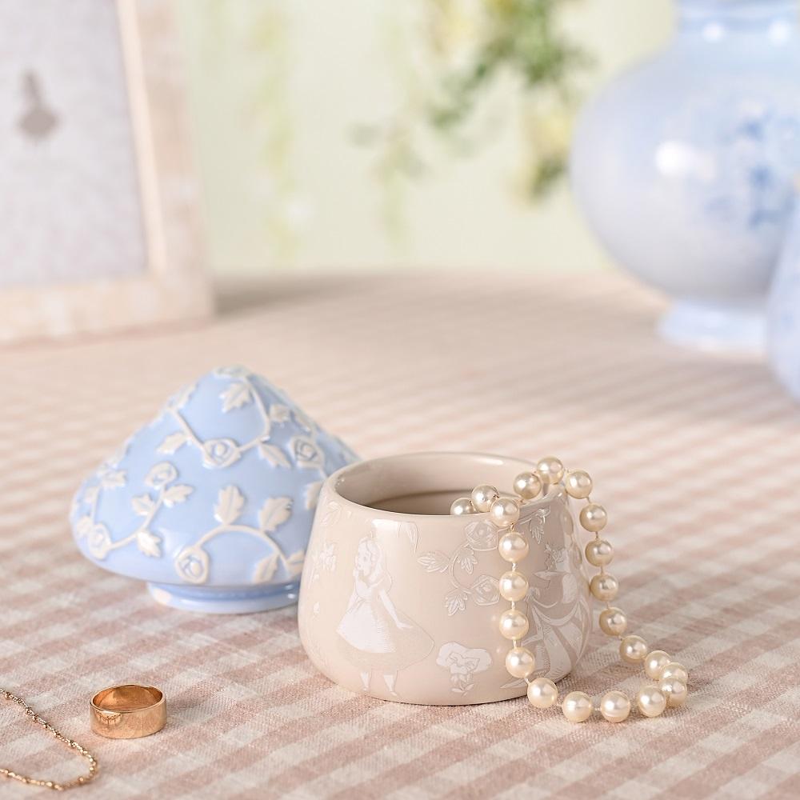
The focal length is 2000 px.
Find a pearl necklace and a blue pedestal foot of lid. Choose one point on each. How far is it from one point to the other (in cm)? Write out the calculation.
Pearl necklace: at (599, 590), depth ≈ 61.1 cm
Blue pedestal foot of lid: at (224, 598), depth ≈ 65.0 cm
Offset in the image plane ≈ 11.8 cm
Depth offset = 65.0 - 61.1 = 3.9 cm
Distance = √(offset in the image plane² + depth offset²) = √(11.8² + 3.9²) = 12.4 cm
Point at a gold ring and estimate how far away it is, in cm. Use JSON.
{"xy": [128, 711], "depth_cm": 55.9}
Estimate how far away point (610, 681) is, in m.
0.592
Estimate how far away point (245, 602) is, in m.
0.651
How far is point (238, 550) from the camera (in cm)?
63.0
